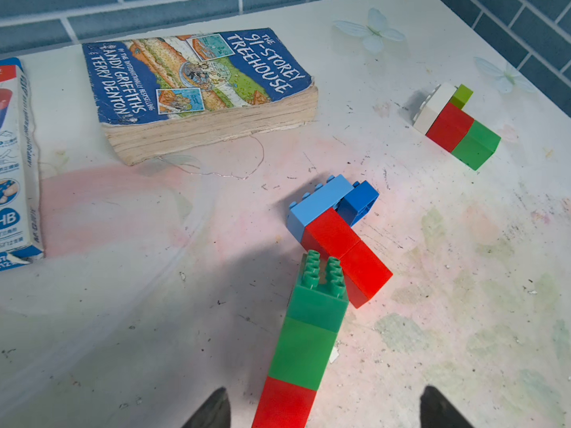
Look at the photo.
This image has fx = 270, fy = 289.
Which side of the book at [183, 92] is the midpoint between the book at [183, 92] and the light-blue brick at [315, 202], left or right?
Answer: Right.
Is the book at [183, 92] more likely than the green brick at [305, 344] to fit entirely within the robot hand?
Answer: No.
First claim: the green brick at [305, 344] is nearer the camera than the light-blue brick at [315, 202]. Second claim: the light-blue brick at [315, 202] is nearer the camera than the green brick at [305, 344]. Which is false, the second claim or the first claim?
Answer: The second claim.
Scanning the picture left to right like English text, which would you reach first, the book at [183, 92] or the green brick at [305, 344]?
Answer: The book.
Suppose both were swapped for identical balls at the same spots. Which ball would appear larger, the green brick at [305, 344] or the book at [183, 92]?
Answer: The green brick.
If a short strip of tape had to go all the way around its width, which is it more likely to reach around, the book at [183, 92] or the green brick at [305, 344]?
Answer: The green brick.
